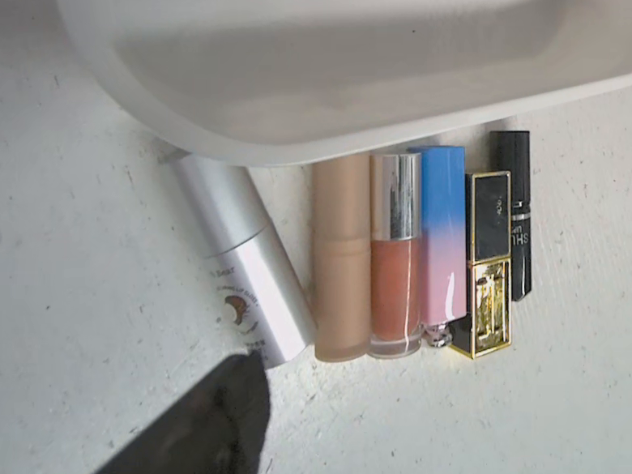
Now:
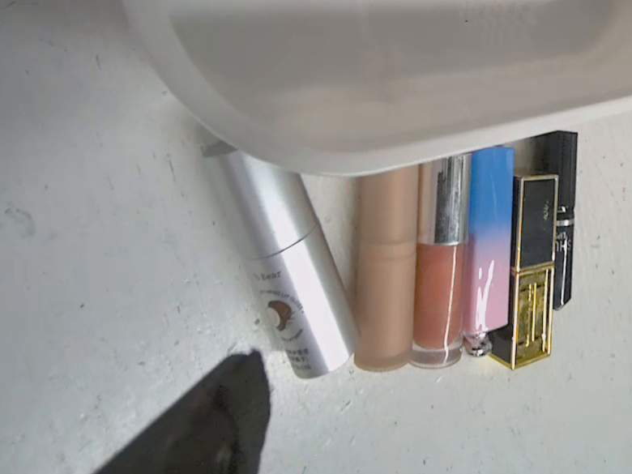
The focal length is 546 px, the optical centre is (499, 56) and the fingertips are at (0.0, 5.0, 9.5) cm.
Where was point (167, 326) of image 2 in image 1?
[130, 325]
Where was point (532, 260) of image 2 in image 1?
[488, 253]
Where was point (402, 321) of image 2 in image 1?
[359, 314]
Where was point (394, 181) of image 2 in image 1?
[346, 182]
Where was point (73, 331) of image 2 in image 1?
[40, 331]
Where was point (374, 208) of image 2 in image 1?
[327, 208]
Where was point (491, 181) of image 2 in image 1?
[442, 179]
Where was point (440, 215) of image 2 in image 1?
[393, 213]
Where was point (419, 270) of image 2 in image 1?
[374, 265]
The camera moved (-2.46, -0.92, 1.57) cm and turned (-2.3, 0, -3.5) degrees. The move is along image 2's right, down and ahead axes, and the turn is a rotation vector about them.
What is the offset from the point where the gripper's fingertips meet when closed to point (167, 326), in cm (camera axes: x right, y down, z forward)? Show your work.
In image 1: (130, 325)
Lens distortion: small
With the camera's turn undone = (130, 325) rotated by (2.3, 0, 3.5) degrees = (122, 276)
Disparity in y = 276 − 326 = -50 px
Pixels from centre = 276 − 56 = 220 px
Depth = (focal length × move down − pixels from centre × move ahead) ÷ disparity = (546 × (-0.92) − 220 × 1.57) ÷ (-50) = (-502.32 − 345.4) ÷ (-50) = -847.72 ÷ (-50) = 17.0 cm
Right of the camera ≈ -10.5 cm
Down from the camera ≈ 7.9 cm
Offset = (right, down, depth) − fingertips = (-10.5, 7.9, 17.0) − (0.0, 5.0, 9.5) = (-10.5, 2.9, 7.5) cm
Between the fingers? no
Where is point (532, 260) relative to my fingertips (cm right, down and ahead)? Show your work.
In image 1: (488, 253)
Lens distortion: small
With the camera's turn undone = (488, 253) rotated by (2.3, 0, 3.5) degrees = (477, 228)
Disparity in x = 477 − 532 = -55 px
Pixels from centre = 477 − 499 = -22 px
Depth = (focal length × move right − pixels from centre × move ahead) ÷ disparity = (546 × (-2.46) − (-22) × 1.57) ÷ (-55) = (-1343.16 − (-34.54)) ÷ (-55) = -1308.62 ÷ (-55) = 23.8 cm
Right of the camera ≈ 1.4 cm
Down from the camera ≈ 8.3 cm
Offset = (right, down, depth) − fingertips = (1.4, 8.3, 23.8) − (0.0, 5.0, 9.5) = (1.4, 3.3, 14.3) cm
Between the fingers? no
